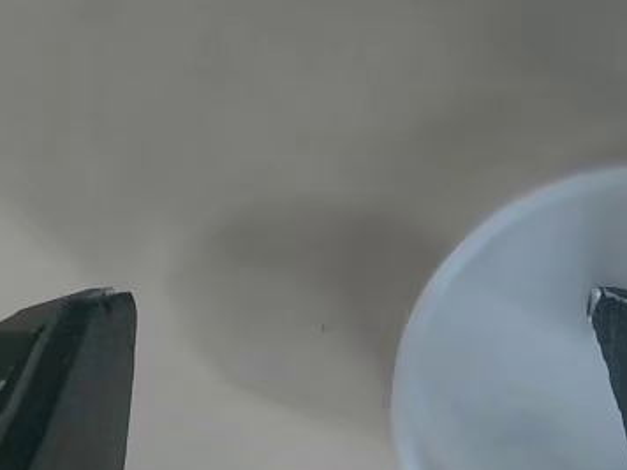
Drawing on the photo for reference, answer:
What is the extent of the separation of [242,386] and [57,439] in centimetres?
5.0

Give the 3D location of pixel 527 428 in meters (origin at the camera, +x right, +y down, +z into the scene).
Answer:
(0.032, 0.029, 0.105)

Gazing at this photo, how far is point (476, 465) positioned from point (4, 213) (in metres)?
0.089

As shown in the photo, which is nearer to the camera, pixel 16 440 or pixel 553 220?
pixel 16 440

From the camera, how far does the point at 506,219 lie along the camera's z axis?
0.104 m

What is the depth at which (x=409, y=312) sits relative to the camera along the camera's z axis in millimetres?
108

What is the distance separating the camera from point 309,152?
0.111m

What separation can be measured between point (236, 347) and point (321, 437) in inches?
0.78

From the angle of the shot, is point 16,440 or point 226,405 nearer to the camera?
point 16,440

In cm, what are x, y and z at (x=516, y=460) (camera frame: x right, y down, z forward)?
(3.1, 3.4, 10.5)

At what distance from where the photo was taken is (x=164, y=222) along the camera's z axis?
0.379ft

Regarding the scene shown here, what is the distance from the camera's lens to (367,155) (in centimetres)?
10.9

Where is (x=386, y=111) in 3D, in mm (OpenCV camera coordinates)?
(11, -19, 108)

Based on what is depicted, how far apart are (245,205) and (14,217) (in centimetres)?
4.1

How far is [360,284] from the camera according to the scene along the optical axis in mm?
110

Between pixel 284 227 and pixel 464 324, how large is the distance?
0.032 metres

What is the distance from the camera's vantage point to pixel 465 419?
0.106m

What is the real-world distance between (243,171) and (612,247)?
0.189 ft

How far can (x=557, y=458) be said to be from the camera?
0.341 feet

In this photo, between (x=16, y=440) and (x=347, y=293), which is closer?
(x=16, y=440)

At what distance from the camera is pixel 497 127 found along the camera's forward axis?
0.104 m
